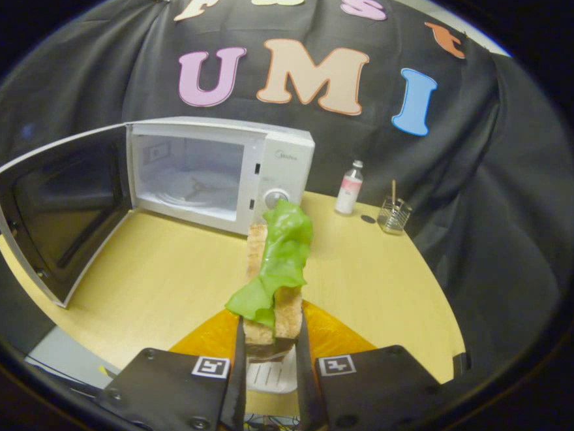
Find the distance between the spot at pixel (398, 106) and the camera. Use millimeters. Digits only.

562

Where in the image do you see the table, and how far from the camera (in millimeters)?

(164, 283), 291 mm

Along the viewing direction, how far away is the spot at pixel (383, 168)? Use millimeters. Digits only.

702

